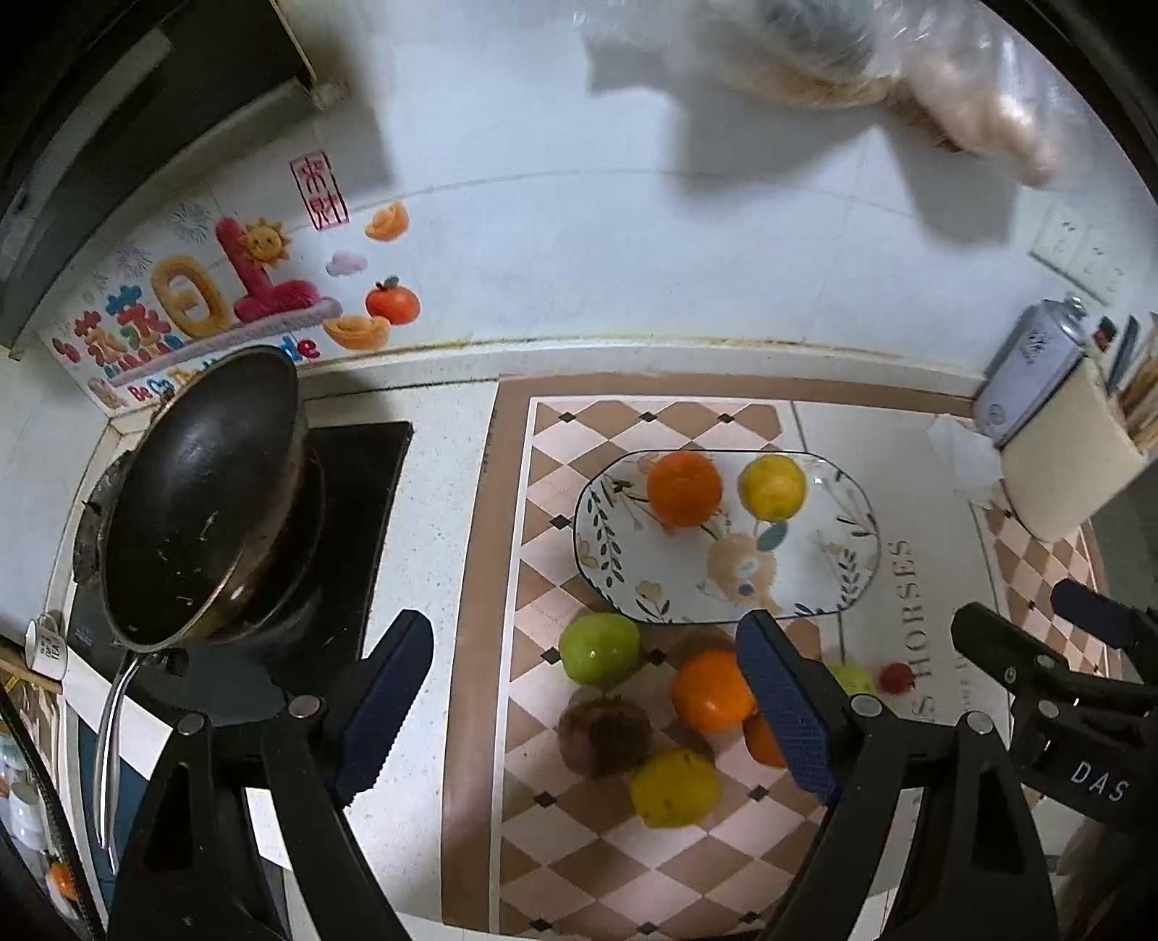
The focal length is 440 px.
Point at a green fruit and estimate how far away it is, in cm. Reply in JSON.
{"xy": [597, 645], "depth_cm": 29.4}
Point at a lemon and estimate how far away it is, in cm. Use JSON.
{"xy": [774, 488], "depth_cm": 33.8}
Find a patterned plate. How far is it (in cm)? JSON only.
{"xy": [814, 563], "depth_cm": 35.0}
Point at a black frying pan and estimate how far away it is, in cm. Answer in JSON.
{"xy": [210, 485], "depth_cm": 35.9}
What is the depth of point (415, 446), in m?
0.448
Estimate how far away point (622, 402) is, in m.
0.459
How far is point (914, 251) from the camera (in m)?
0.298
